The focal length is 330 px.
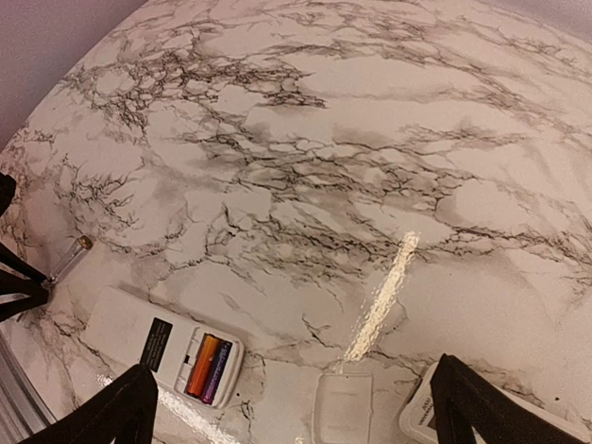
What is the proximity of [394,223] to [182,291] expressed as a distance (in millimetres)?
168

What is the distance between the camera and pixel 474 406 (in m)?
0.069

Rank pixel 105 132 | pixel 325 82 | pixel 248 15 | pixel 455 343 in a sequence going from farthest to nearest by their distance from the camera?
pixel 248 15, pixel 105 132, pixel 325 82, pixel 455 343

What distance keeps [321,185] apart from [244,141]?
0.090 meters

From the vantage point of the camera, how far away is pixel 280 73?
1.095ft

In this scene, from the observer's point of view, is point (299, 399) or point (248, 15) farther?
point (248, 15)

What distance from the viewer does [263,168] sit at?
276 millimetres

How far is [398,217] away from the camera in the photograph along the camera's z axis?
234 mm

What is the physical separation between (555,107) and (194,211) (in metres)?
0.378

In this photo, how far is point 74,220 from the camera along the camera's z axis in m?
0.296

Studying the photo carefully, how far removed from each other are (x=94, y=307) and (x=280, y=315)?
0.153 meters

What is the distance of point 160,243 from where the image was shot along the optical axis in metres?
0.261

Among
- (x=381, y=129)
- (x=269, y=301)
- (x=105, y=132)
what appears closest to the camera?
(x=269, y=301)

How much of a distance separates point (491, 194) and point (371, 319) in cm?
13.9

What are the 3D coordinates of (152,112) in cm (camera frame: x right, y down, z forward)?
(-17.0, -12.9, 34.7)

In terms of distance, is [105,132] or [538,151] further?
[105,132]

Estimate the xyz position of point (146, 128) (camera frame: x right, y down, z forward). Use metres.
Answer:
(-0.169, -0.106, 0.334)

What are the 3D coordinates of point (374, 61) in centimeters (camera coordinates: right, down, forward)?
(8.6, -17.3, 31.8)

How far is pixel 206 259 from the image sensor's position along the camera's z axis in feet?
0.809

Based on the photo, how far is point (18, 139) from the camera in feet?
1.381

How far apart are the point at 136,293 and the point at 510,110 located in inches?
15.08

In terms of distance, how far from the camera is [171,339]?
20.3 cm

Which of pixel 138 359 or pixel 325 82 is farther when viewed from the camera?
pixel 325 82
